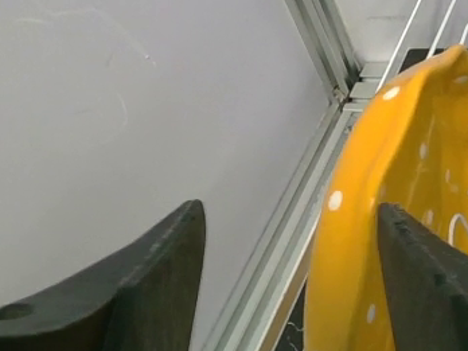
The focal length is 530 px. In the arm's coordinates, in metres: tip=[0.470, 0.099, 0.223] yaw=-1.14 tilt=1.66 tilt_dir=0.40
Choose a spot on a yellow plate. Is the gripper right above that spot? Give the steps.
Yellow plate: at (412, 174)
Going straight down, the gripper lands at: (323, 267)
Error right in the picture ≈ 0.031 m
Error up in the picture ≈ 0.043 m
Picture right, in the arm's axes = (cos(yaw), sin(yaw)) = (cos(-1.14), sin(-1.14)) = (0.418, -0.909)
Picture up, in the arm's axes = (-sin(yaw), cos(yaw)) = (0.909, 0.418)
Move = error right × picture right + error up × picture up = 0.031 × (0.418, -0.909) + 0.043 × (0.909, 0.418) = (0.052, -0.010) m
New position = tip + move = (0.470, 0.099) + (0.052, -0.010) = (0.522, 0.089) m
Length of the move = √(0.052² + (-0.010)²) = 0.053 m
Lined up (within 0.02 m)? 0.053 ≥ 0.02, so no
